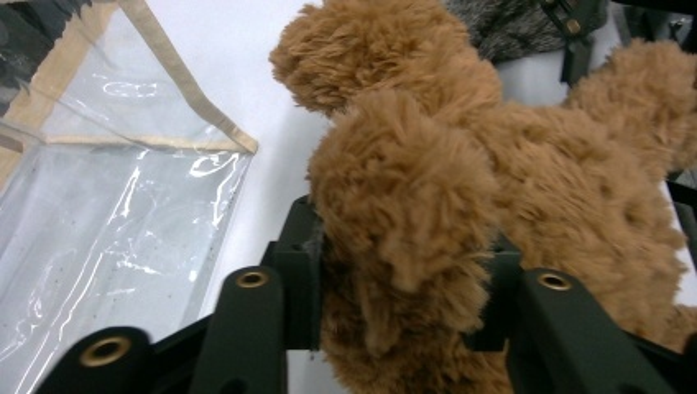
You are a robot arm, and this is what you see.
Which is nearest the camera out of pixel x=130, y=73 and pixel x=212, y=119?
pixel x=212, y=119

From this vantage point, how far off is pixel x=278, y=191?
10.5 inches

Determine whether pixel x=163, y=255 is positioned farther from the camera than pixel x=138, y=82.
no

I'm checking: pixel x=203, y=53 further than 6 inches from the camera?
yes

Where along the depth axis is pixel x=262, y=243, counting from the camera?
9.8 inches

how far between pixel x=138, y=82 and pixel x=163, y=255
7.3 inches

